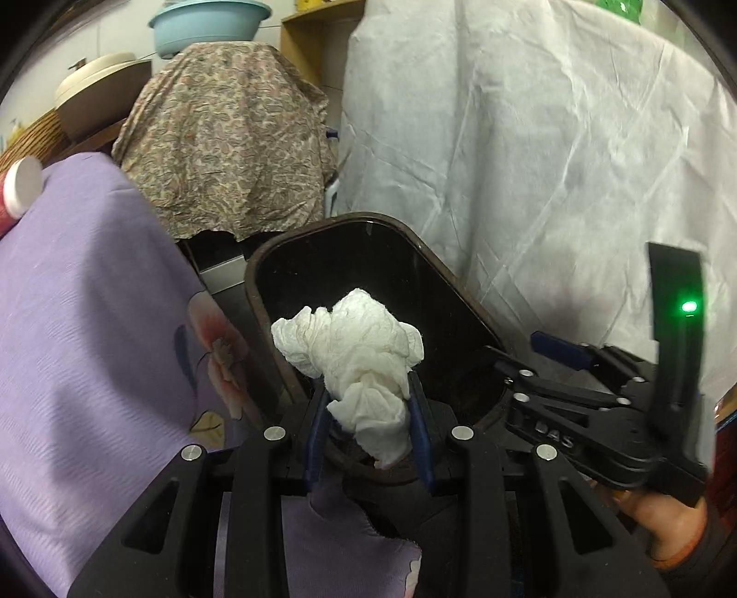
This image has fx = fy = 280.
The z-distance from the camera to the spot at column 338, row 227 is 35.3 centimeters.
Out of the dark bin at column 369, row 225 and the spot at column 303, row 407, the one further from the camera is the dark bin at column 369, row 225.
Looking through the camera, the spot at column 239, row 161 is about 55.6 centimeters away.
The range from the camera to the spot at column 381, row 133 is 38.6 centimeters.
